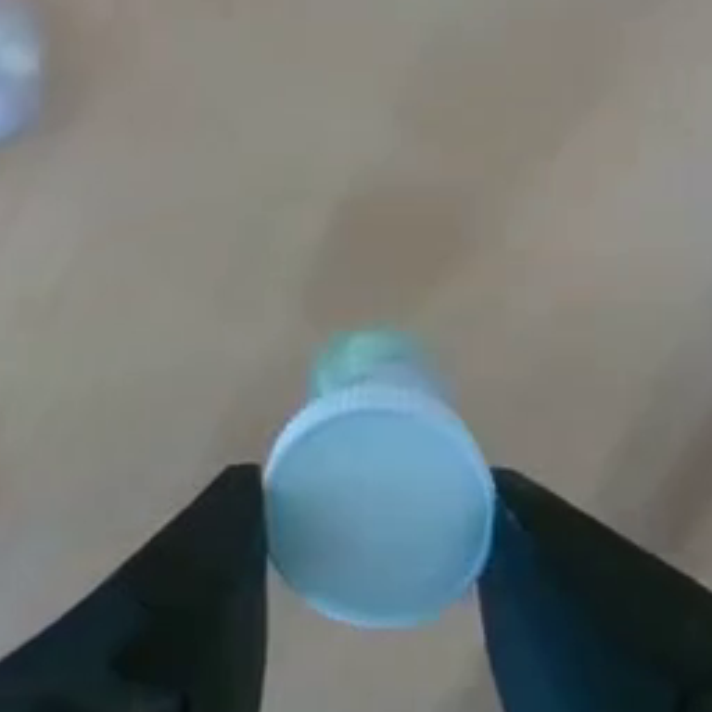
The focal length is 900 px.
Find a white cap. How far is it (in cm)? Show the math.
Location: (379, 482)
Edges: (265, 506), (493, 506)
Size in pixels = 493 - 265 = 228 px
Physical size ≈ 2.2 cm
Depth = focal length * physical size / size in pixels = 900 * 2.2 / 228 = 8.7 cm
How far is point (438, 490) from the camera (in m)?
0.088
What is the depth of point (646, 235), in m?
0.184
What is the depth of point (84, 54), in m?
0.193
